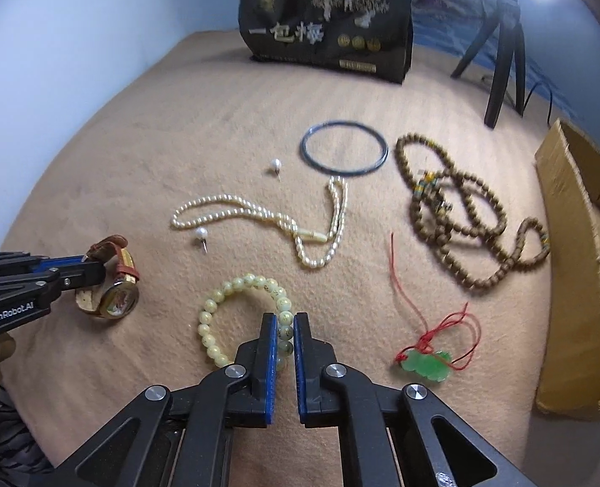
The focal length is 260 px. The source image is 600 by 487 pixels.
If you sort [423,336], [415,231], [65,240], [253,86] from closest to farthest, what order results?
[423,336]
[415,231]
[65,240]
[253,86]

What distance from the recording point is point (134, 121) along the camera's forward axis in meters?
0.272

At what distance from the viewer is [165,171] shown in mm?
209

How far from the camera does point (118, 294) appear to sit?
0.137 meters

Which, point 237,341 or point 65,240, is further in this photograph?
point 65,240

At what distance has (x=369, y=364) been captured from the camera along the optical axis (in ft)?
0.405

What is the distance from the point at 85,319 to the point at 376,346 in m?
0.211

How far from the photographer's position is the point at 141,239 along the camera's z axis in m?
0.175

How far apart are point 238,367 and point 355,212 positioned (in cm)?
12.4

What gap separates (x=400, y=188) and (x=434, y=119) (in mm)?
119

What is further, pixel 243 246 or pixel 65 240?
pixel 65 240

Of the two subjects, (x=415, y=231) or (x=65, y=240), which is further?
(x=65, y=240)

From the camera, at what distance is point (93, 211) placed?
19.9 cm

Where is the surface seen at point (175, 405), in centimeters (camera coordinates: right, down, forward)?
(-3.7, 4.8, 5.9)

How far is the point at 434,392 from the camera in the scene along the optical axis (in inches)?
4.39

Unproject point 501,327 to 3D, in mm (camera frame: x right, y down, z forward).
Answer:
(129, 51, 122)

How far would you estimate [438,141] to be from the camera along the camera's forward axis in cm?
20.2

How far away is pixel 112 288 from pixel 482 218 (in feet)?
0.862

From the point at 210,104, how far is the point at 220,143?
0.291 feet

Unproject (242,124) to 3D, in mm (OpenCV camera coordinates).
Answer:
(-54, -117, 230)

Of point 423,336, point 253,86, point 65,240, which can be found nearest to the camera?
point 423,336

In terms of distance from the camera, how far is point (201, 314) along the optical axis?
0.463 feet

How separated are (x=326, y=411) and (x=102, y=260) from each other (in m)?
0.190
